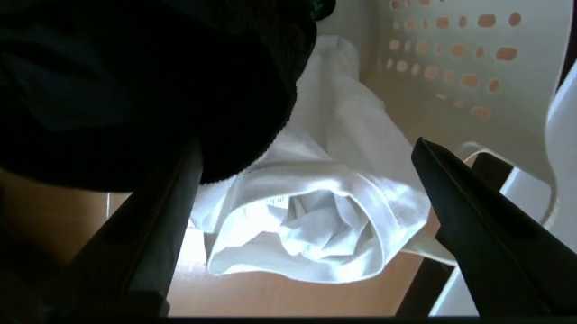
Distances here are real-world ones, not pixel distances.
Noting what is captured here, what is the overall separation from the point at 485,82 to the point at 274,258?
0.32 m

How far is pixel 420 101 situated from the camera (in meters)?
0.42

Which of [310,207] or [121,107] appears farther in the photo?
[310,207]

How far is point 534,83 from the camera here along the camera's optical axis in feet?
0.98

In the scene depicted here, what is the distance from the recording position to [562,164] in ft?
1.89

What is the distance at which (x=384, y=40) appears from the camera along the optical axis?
20.05 inches

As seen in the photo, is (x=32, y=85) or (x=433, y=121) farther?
(x=433, y=121)

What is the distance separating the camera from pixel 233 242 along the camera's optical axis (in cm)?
27.9

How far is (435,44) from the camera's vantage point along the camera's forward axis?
1.353 ft

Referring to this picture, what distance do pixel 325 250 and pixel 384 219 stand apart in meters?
0.06

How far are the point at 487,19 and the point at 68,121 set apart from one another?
44.0 centimetres

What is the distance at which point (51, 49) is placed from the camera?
7.49 inches

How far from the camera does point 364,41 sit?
1.704ft

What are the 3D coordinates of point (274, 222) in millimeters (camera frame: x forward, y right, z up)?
(269, -11, -55)

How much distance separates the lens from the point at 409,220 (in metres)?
0.26

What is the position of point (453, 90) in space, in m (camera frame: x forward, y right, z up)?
(0.379, 0.216, 0.095)

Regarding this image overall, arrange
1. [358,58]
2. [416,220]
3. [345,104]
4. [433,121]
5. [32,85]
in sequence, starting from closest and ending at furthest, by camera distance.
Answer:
[32,85] → [416,220] → [345,104] → [433,121] → [358,58]

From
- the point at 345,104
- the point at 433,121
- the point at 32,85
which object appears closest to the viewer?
the point at 32,85

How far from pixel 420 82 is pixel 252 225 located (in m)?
0.33

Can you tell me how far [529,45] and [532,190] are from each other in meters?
0.44

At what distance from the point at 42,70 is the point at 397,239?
0.30 meters

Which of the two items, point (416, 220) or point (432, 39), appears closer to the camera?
point (416, 220)

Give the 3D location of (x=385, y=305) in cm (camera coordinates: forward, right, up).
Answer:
(82.8, 27.9, -40.5)
